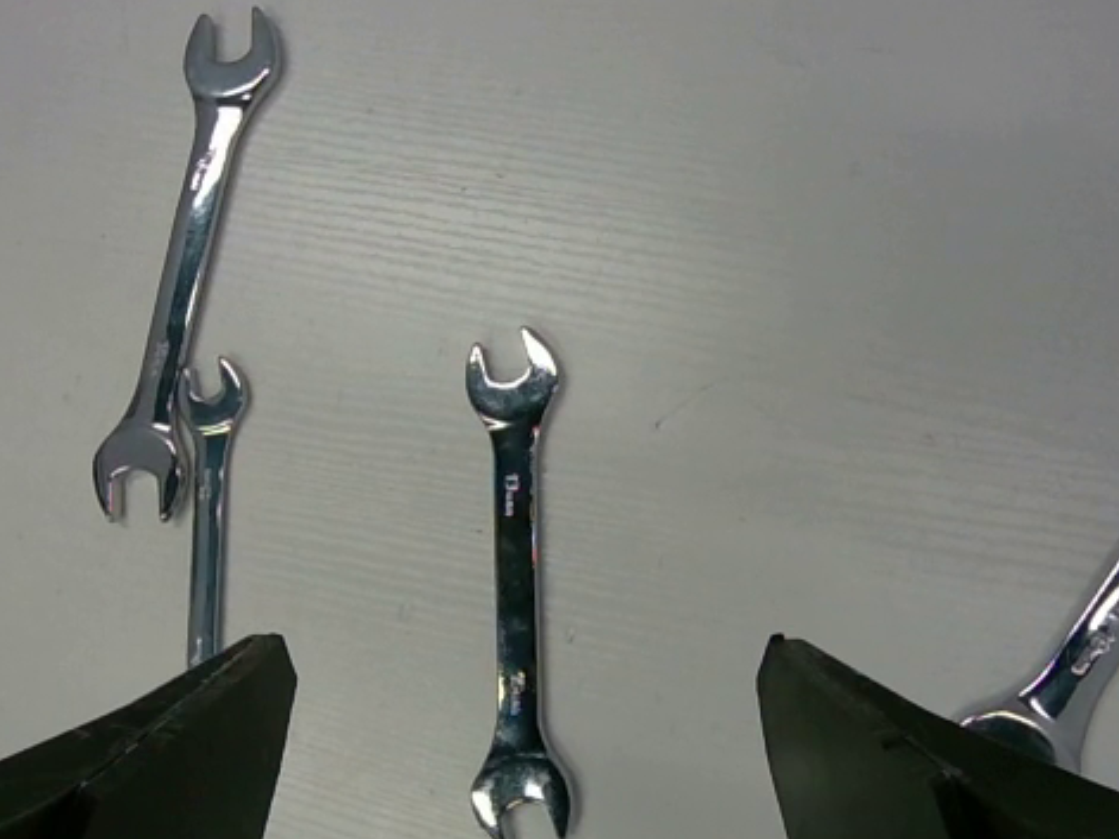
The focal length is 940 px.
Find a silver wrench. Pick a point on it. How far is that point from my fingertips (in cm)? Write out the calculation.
Where the fingertips would meet: pixel (519, 657), depth ≈ 14.9 cm
Silver wrench: pixel (514, 578), depth ≈ 28.4 cm
Ahead = object depth − fingertip depth = 28.4 − 14.9 = 13.5 cm
Right of the fingertips ≈ -0.1 cm
Down from the fingertips ≈ -0.5 cm
Distance = √(ahead² + right² + down²) = √(13.5² + (-0.1)² + (-0.5)²) = 13.5 cm
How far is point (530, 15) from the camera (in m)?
0.280
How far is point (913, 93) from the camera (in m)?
0.255
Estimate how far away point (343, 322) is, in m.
0.298
